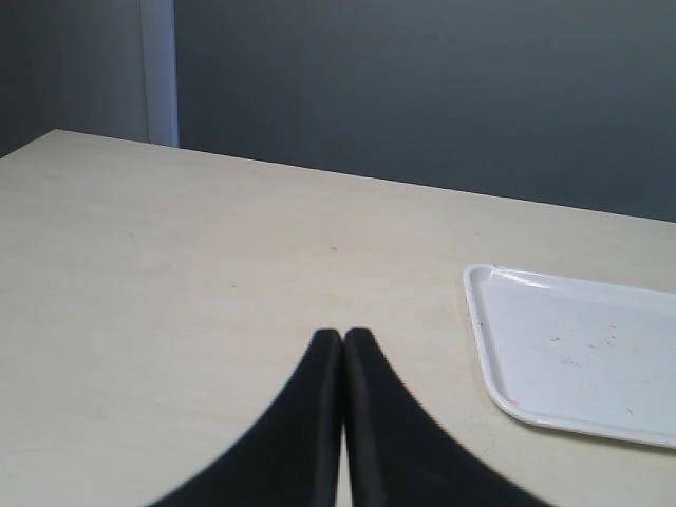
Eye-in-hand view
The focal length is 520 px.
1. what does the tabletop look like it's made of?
light-colored wood
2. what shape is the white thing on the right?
a rectangle with rounded corners
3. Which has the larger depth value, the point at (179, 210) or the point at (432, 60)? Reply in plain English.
That's the point at (432, 60).
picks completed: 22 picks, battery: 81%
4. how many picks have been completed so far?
22 picks
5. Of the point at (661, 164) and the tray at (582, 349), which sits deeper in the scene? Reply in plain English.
It would be the point at (661, 164).
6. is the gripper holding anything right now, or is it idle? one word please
idle
